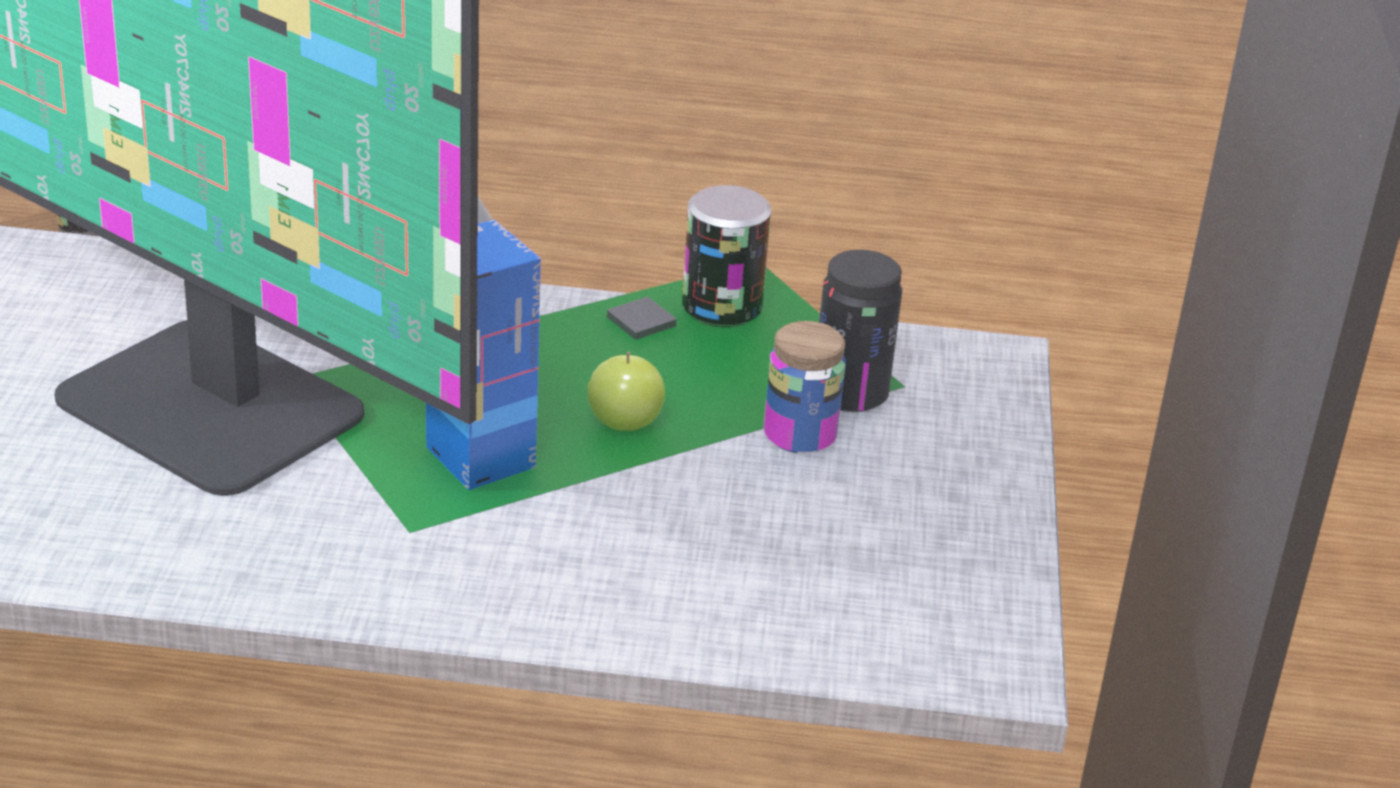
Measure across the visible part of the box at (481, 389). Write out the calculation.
True size ≈ 21.4 cm
Edge pixels: (479, 486), (486, 221)
Size in the image = √((486 - 479)² + (486 - 221)²) = 265 px
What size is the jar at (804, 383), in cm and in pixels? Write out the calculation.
True size ≈ 10.9 cm
Edge pixels: (797, 452), (812, 322)
Size in the image = √((812 - 797)² + (452 - 322)²) = 131 px
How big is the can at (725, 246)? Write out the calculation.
True size ≈ 12.6 cm
Edge pixels: (719, 326), (731, 186)
Size in the image = √((731 - 719)² + (326 - 186)²) = 141 px
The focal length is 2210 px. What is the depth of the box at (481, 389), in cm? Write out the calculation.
Depth = focal length · true size / size in the image = 2210 · 21.4 / 265 = 178.5 cm
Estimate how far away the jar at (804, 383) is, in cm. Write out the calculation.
Depth = focal length · true size / size in the image = 2210 · 10.9 / 131 = 183.9 cm
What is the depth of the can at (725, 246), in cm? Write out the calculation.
Depth = focal length · true size / size in the image = 2210 · 12.6 / 141 = 197.5 cm
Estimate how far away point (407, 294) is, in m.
1.616
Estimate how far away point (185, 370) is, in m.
1.870
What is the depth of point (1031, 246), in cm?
399.0
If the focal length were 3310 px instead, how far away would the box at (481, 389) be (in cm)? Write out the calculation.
Depth = focal length · true size / size in the image = 3310 · 21.4 / 265 = 267.3 cm
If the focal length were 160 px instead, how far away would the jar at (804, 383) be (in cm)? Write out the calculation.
Depth = focal length · true size / size in the image = 160 · 10.9 / 131 = 13.3 cm
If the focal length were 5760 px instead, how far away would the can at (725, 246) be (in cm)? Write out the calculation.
Depth = focal length · true size / size in the image = 5760 · 12.6 / 141 = 514.7 cm
